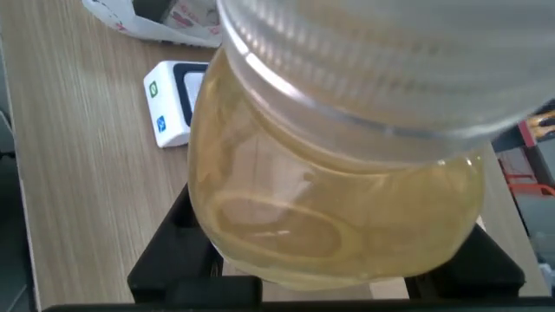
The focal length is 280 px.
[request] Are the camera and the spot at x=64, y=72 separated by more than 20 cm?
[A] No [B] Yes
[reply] [B] Yes
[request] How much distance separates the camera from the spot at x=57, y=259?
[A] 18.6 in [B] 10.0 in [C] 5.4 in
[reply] [B] 10.0 in
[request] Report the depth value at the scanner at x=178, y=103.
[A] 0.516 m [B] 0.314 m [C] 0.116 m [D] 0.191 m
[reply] [B] 0.314 m
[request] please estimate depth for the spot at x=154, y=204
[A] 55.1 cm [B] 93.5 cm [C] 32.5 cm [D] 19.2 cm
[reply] [C] 32.5 cm
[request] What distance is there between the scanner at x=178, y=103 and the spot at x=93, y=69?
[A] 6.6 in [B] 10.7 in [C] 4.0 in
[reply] [C] 4.0 in
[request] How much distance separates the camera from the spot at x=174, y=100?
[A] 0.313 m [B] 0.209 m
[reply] [A] 0.313 m
